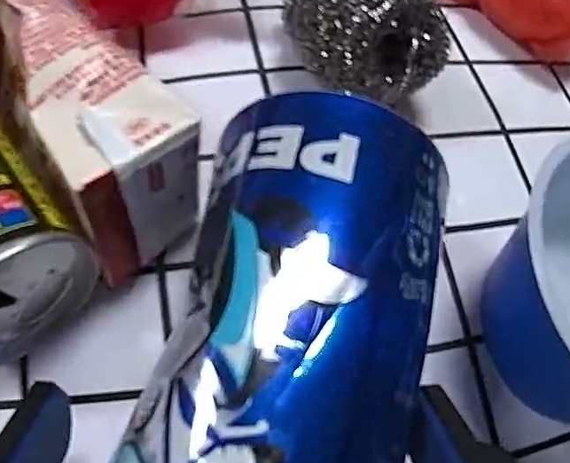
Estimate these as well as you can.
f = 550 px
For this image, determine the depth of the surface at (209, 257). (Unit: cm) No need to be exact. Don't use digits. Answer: Eleven centimetres
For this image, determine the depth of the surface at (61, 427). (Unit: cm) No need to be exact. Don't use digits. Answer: Ten centimetres
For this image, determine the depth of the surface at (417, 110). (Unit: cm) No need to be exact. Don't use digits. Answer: Twenty centimetres
